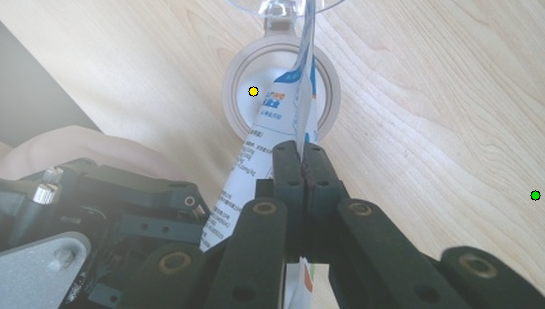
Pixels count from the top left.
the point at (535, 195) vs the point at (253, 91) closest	point at (253, 91)
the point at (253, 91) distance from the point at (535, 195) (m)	0.322
